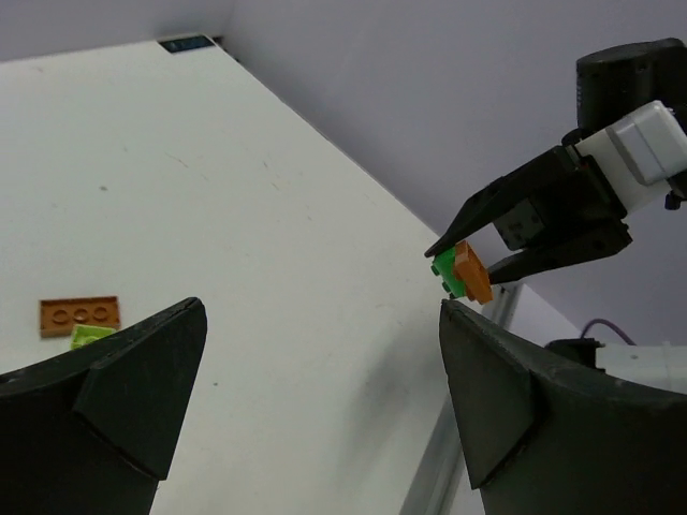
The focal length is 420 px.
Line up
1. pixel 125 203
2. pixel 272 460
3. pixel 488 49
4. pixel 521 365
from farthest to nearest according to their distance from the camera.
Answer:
pixel 488 49 > pixel 125 203 > pixel 272 460 > pixel 521 365

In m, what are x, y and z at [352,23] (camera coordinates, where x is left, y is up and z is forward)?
(-0.029, 0.401, 0.703)

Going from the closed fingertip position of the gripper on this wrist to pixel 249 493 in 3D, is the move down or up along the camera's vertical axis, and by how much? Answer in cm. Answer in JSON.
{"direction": "down", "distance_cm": 19.2}

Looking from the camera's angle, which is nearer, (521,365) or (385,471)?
(521,365)

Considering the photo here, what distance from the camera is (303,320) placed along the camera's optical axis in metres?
0.512

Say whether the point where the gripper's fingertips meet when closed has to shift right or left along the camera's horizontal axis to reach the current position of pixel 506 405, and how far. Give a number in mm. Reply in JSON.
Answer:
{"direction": "right", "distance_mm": 42}

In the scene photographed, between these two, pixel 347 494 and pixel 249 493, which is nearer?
pixel 249 493

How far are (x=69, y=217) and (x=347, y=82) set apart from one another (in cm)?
51.9

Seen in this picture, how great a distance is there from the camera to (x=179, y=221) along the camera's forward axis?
508 mm

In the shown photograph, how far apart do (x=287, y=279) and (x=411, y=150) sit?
0.376 metres

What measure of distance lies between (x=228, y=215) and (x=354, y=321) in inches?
8.48

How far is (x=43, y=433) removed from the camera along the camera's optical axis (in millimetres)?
69

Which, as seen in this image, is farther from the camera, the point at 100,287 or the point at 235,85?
the point at 235,85

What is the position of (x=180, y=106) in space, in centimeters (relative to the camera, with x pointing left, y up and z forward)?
(23.1, 23.1, 62.5)

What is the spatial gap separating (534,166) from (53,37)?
0.609m

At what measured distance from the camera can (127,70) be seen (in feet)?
2.015

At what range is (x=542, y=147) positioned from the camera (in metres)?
0.658

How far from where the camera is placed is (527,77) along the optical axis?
0.622 meters

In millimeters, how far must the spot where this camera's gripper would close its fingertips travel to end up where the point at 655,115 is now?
222

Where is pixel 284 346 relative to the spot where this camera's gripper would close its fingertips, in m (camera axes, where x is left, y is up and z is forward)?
(0.052, -0.080, 0.331)

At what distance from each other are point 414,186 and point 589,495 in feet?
2.493

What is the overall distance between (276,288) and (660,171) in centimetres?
39.3

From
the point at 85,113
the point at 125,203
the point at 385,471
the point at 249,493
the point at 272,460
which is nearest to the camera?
the point at 249,493

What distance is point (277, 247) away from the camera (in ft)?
1.835

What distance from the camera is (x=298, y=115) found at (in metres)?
0.836

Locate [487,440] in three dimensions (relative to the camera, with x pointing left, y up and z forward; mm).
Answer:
(-36, -43, 100)

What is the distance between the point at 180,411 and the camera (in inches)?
5.01
